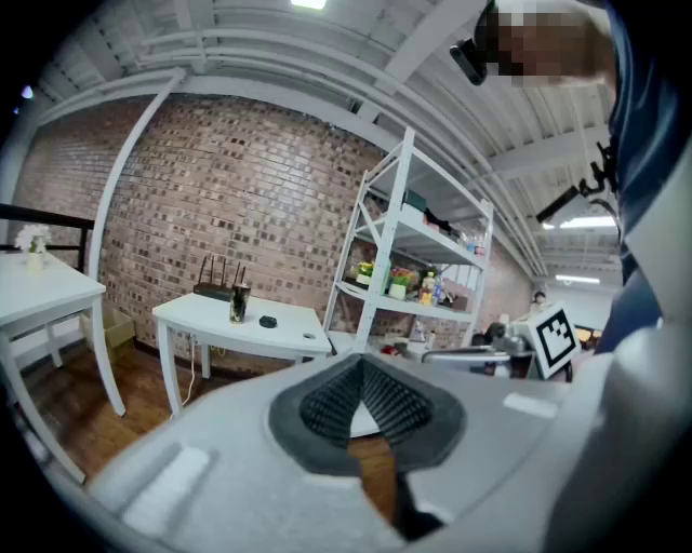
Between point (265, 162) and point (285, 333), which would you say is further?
point (265, 162)

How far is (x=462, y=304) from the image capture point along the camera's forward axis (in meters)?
1.347

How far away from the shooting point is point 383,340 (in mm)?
1306

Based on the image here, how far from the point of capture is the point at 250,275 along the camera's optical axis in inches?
41.14

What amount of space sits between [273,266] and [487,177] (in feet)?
8.093

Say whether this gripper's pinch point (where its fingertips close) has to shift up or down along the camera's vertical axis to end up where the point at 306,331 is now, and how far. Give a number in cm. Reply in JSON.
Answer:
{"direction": "down", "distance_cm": 23.8}

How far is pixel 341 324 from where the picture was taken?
1.299 m

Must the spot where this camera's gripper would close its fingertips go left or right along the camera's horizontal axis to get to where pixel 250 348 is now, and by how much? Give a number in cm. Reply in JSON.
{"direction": "left", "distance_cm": 40.5}

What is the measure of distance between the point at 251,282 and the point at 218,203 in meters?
0.617

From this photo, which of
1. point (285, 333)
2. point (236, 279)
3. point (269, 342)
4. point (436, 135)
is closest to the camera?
point (269, 342)

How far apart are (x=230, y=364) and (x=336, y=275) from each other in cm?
107.9

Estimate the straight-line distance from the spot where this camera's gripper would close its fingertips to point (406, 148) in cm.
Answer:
93.2

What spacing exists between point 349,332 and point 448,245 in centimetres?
99.6

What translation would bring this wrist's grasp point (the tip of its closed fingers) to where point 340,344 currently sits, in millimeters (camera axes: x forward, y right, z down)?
(941, -75, 424)

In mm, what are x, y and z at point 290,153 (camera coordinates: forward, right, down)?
(1032, -454, -918)

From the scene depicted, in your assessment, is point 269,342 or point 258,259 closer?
point 269,342

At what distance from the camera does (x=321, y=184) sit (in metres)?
1.146

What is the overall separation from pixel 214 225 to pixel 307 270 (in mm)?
754

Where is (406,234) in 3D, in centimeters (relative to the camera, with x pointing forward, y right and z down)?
(88.9, 32.1, -22.4)

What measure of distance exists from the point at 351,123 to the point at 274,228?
114.7cm

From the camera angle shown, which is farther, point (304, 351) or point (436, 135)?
point (436, 135)

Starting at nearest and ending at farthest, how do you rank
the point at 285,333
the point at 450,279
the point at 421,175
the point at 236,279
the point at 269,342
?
1. the point at 269,342
2. the point at 285,333
3. the point at 421,175
4. the point at 236,279
5. the point at 450,279

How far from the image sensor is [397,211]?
2.248 feet

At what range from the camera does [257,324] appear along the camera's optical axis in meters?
0.689

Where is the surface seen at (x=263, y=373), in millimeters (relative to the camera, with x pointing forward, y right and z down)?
(1073, -681, 783)

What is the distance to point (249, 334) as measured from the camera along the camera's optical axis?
577 mm

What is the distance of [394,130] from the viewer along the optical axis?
1.254 m
